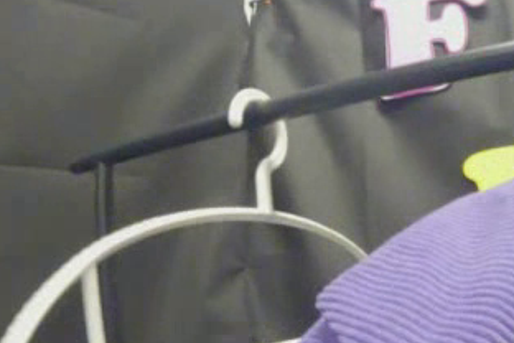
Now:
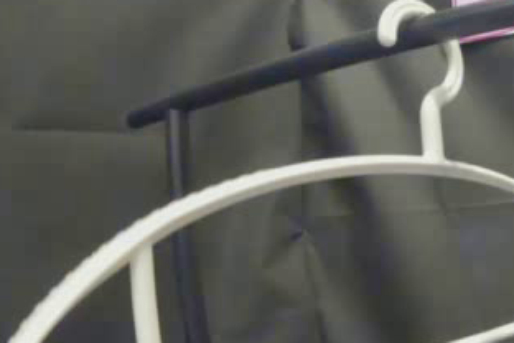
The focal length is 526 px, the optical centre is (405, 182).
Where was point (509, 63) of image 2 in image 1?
[434, 117]
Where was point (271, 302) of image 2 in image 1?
[210, 329]
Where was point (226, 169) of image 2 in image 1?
[176, 207]
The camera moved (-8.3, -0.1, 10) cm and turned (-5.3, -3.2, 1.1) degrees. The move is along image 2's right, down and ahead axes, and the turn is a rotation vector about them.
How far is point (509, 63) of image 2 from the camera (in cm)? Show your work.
Match in image 1: (434, 117)
Lens distortion: too large to triangulate
Depth ≈ 99.4 cm
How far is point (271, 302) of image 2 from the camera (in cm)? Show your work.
Match in image 1: (210, 329)
Lens distortion: too large to triangulate
Depth ≈ 98.2 cm
